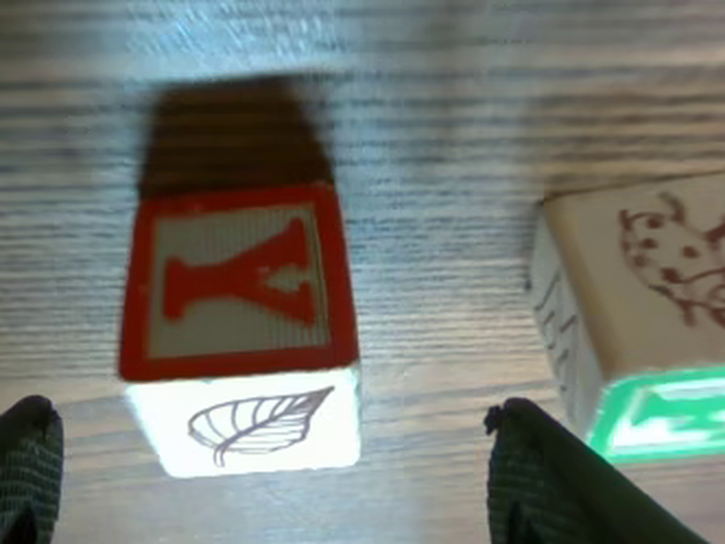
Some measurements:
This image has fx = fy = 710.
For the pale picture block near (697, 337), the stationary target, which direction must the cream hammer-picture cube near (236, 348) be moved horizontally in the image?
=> right
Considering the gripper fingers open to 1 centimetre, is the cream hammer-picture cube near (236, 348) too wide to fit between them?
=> Yes.
